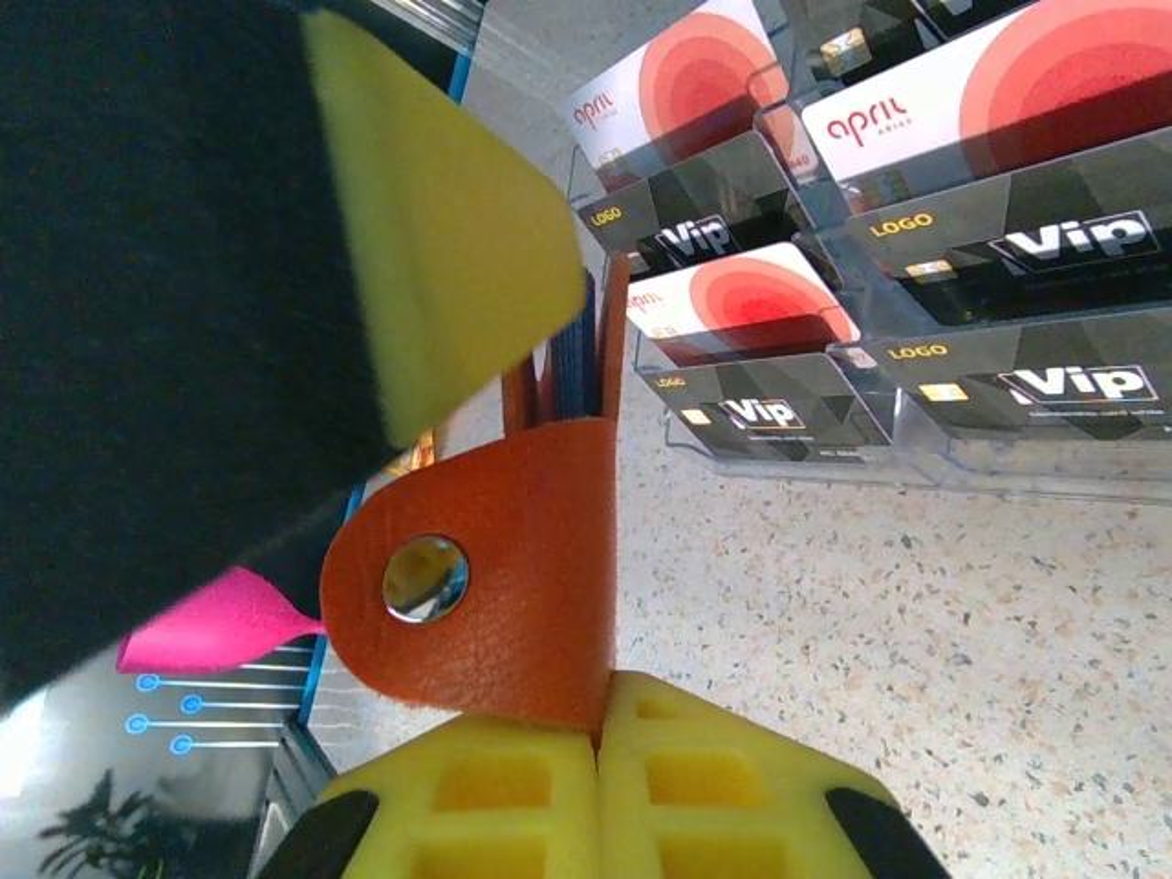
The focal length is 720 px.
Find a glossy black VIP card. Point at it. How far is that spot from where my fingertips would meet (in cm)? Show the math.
Where the fingertips would meet: at (599, 713), depth ≈ 9.3 cm
Glossy black VIP card: at (722, 202), depth ≈ 21.4 cm
Ahead = object depth - fingertip depth = 21.4 - 9.3 = 12.1 cm
Right of the fingertips ≈ 3.9 cm
Down from the fingertips ≈ -10.8 cm
Total distance = √(ahead² + right² + down²) = √(12.1² + 3.9² + (-10.8)²) = 16.7 cm
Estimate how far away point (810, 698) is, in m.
0.242
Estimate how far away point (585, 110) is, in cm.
24.2
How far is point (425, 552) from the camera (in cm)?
7.8
